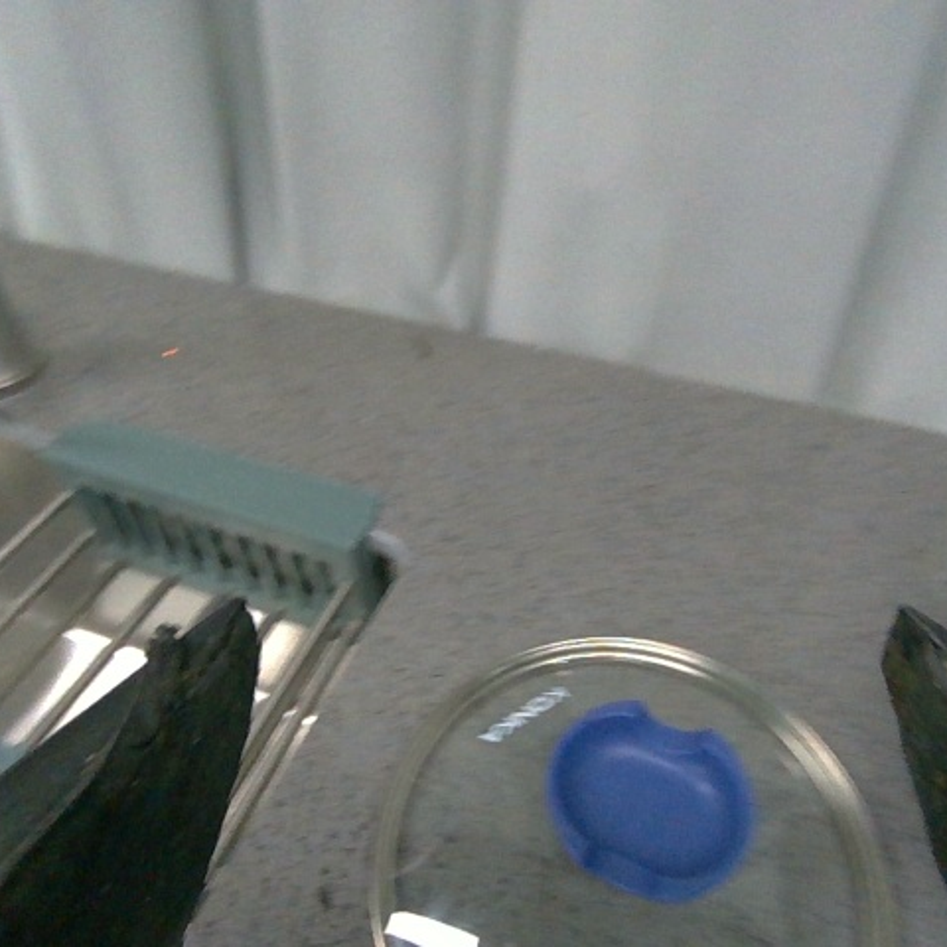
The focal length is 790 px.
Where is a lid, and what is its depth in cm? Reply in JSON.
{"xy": [630, 809], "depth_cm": 22.9}
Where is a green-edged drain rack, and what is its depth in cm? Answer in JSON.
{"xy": [214, 525], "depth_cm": 39.8}
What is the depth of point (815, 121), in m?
0.35
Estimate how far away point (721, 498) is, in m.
0.39
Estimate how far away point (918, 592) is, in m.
0.35
